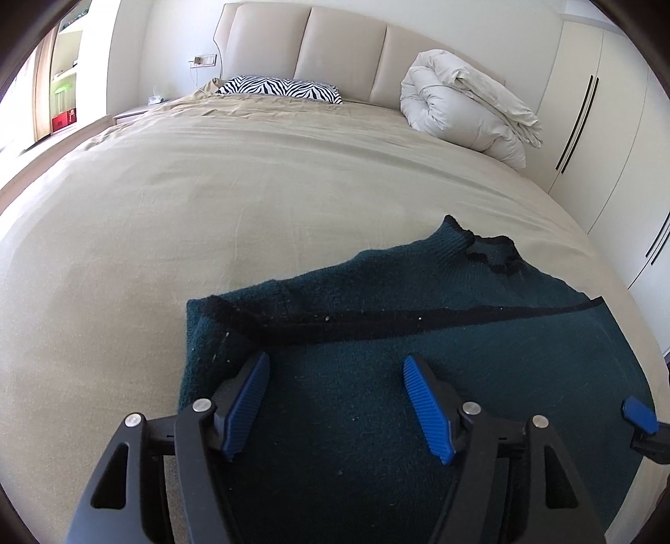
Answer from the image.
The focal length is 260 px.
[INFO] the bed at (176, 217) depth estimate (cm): 17.1
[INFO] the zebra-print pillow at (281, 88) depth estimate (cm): 91.9
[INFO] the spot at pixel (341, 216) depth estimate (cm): 21.8
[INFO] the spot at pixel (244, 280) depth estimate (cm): 14.4
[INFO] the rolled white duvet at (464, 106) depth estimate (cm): 75.3
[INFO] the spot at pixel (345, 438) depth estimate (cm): 8.8
